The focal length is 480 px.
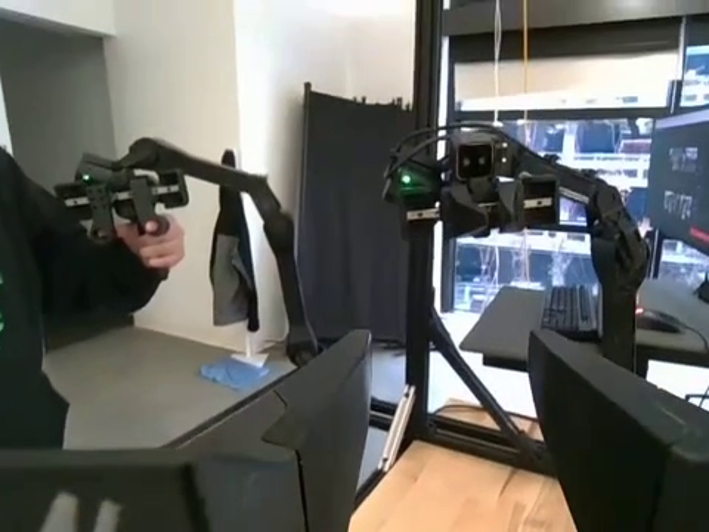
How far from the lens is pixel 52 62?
371.8 centimetres

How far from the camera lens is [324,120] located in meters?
3.513

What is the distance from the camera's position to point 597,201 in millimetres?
590

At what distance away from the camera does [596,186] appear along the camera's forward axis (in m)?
0.571

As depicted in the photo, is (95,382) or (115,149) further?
(115,149)

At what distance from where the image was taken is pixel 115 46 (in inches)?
140.17

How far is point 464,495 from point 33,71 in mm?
4241

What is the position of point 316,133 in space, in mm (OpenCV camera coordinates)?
(-261, -961, 3516)

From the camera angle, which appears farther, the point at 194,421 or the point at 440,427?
the point at 194,421

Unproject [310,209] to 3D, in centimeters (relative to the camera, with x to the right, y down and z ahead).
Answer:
(-30.4, -41.5, 353.9)

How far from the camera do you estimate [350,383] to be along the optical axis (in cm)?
8.3

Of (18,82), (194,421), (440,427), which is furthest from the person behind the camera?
(18,82)

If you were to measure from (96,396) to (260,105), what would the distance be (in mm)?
2052

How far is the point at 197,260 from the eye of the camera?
3.546 m

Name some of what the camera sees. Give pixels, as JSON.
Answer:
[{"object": "dark hoodie", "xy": [3, 297]}]

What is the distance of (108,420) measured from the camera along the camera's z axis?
8.793 ft

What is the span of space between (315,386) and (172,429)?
9.181 feet

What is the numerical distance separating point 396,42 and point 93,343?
317.3cm
